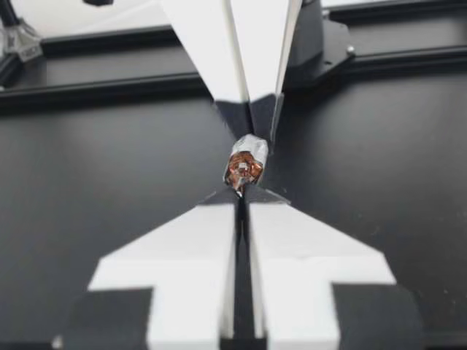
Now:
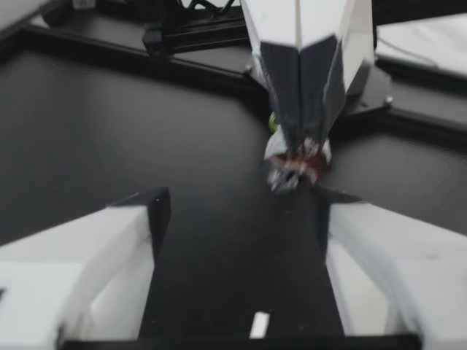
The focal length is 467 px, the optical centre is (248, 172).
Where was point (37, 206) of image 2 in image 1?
[48, 265]
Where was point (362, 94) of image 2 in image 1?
[323, 52]
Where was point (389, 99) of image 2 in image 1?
[350, 49]
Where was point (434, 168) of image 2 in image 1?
[414, 101]
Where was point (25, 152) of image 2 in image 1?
[21, 216]
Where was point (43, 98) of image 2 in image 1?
[22, 159]
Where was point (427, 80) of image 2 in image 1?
[384, 16]
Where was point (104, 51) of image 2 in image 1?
[66, 93]
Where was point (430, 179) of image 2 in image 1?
[412, 114]
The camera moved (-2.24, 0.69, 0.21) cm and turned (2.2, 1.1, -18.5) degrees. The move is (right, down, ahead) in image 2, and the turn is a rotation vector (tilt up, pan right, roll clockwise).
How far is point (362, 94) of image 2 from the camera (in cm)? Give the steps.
Match in image 1: (323, 52)
Lens distortion: small
With the camera's turn undone = (323, 52) rotated by (-2.2, -1.1, 18.5) degrees = (344, 99)
Disparity in x = 344 − 362 = -18 px
Pixels from centre = 344 − 248 = 96 px
Depth = (focal length × move right − pixels from centre × move ahead) ÷ disparity = (467 × (-2.24) − 96 × 0.21) ÷ (-18) = (-1046.08 − 20.16) ÷ (-18) = -1066.24 ÷ (-18) = 59.2 cm
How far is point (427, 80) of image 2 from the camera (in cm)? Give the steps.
Match in image 1: (384, 16)
Lens distortion: small
With the camera's turn undone = (384, 16) rotated by (-2.2, -1.1, 18.5) degrees = (412, 85)
Disparity in x = 412 − 427 = -15 px
Pixels from centre = 412 − 248 = 164 px
Depth = (focal length × move right − pixels from centre × move ahead) ÷ disparity = (467 × (-2.24) − 164 × 0.21) ÷ (-15) = (-1046.08 − 34.44) ÷ (-15) = -1080.52 ÷ (-15) = 72.0 cm
